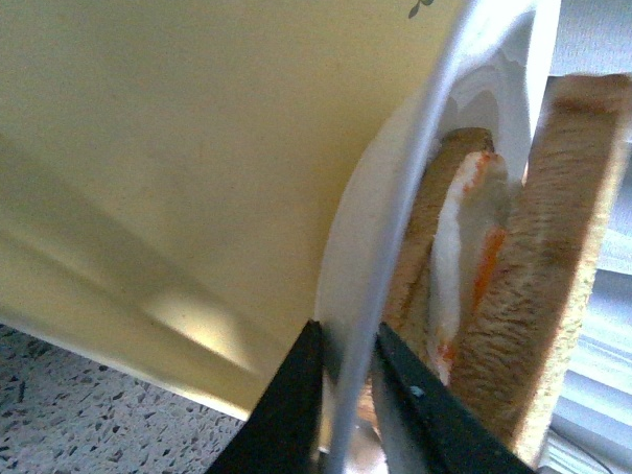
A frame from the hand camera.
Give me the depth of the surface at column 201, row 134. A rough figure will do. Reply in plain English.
The depth of the surface at column 201, row 134 is 10 cm.
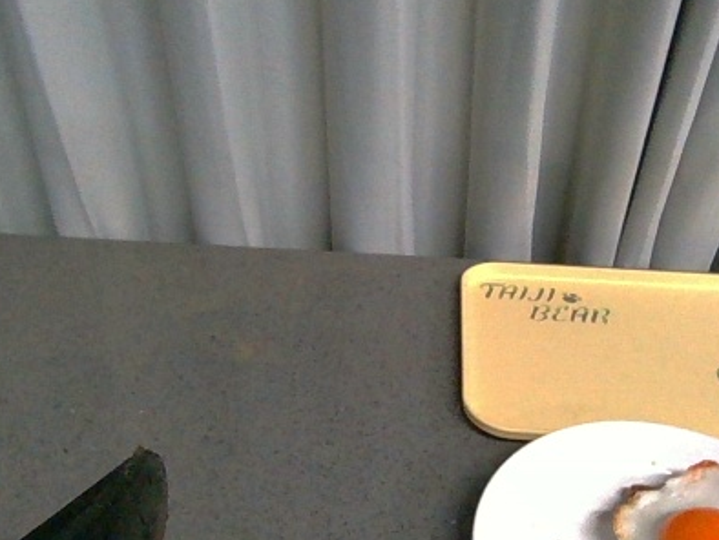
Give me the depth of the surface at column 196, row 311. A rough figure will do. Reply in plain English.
The depth of the surface at column 196, row 311 is 62 cm.
